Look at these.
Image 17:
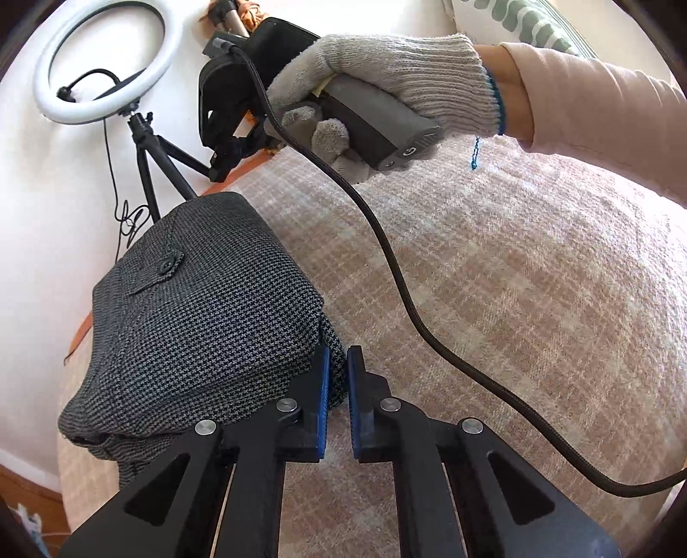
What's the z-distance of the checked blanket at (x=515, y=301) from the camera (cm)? The z-distance from the camera to the checked blanket at (x=515, y=301) is 12.0 centimeters.
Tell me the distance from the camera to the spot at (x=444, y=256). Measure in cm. The camera sees the spot at (x=444, y=256) at a depth of 15.4 centimeters.
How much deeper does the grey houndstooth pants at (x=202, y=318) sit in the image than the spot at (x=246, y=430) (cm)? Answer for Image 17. The depth of the grey houndstooth pants at (x=202, y=318) minus the depth of the spot at (x=246, y=430) comes out to 5.7 centimeters.
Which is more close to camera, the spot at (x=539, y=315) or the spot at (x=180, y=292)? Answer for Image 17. Between the spot at (x=539, y=315) and the spot at (x=180, y=292), the one that comes first in depth is the spot at (x=539, y=315).
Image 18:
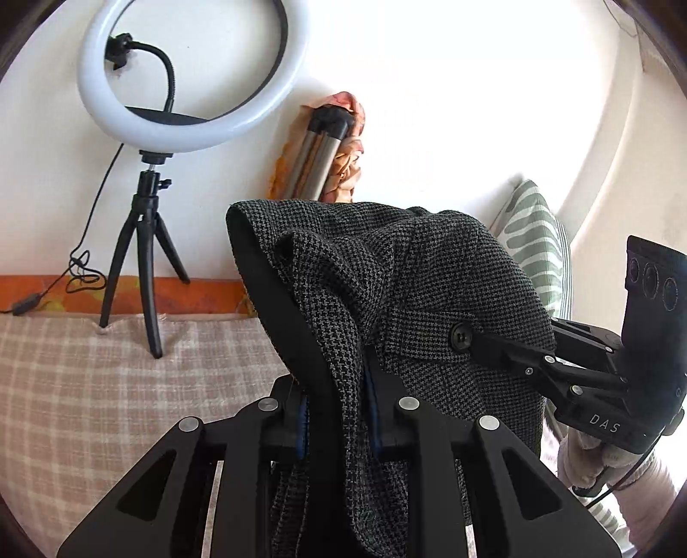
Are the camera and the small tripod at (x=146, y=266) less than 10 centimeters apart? no
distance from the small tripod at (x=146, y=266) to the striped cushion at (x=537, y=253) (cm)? The real-world distance between the small tripod at (x=146, y=266) and the striped cushion at (x=537, y=253) is approximately 77.2 centimeters.
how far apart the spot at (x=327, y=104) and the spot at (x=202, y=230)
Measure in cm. distance from the spot at (x=327, y=104) to the spot at (x=202, y=230) is roughly 23.7 centimeters
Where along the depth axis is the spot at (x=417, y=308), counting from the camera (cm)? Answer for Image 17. Looking through the camera, the spot at (x=417, y=308) is about 13.9 centimeters away.
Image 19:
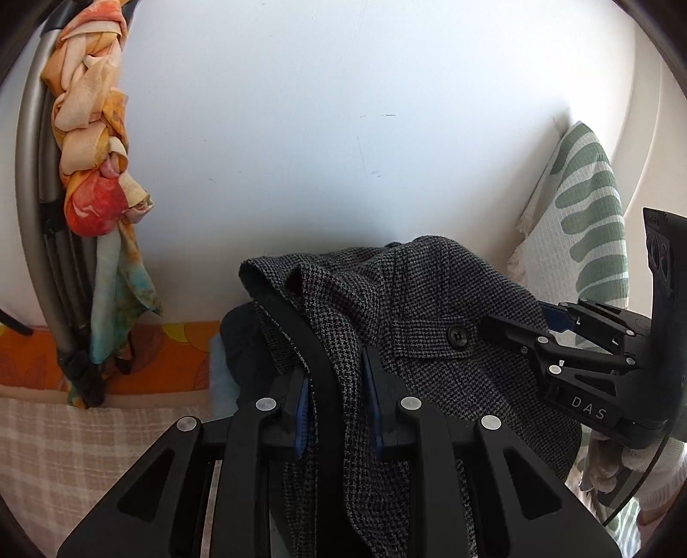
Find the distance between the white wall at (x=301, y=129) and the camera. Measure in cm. The white wall at (x=301, y=129) appears at a camera distance of 16.5 centimeters.
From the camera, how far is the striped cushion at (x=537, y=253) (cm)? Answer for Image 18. Seen from the camera, the striped cushion at (x=537, y=253) lies at a depth of 52.8 centimeters.
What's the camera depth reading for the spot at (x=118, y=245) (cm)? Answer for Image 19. The depth at the spot at (x=118, y=245) is 11.1 centimeters.
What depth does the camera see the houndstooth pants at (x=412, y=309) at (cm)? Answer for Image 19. The depth of the houndstooth pants at (x=412, y=309) is 16.1 centimeters.
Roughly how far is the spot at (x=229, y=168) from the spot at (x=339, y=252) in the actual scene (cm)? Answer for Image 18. The direct distance between the spot at (x=229, y=168) and the spot at (x=339, y=252) works out to 26.4 centimeters.
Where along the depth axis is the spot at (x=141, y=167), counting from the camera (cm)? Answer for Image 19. Seen from the camera, the spot at (x=141, y=167) lies at a depth of 13.1 centimeters.
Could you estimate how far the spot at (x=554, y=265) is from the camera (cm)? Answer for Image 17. The spot at (x=554, y=265) is at a depth of 12.1 centimeters.
